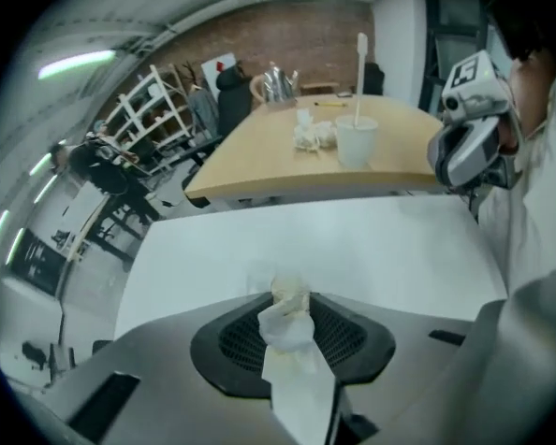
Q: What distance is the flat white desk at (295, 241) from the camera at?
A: ~16.3 centimeters
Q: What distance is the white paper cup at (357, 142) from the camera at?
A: ~19.1 centimeters
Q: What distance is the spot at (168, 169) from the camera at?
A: ~279.5 centimeters
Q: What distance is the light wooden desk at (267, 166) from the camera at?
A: ~28.5 centimeters
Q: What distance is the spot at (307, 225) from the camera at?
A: ~17.2 centimeters
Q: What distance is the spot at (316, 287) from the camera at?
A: ~12.7 centimeters
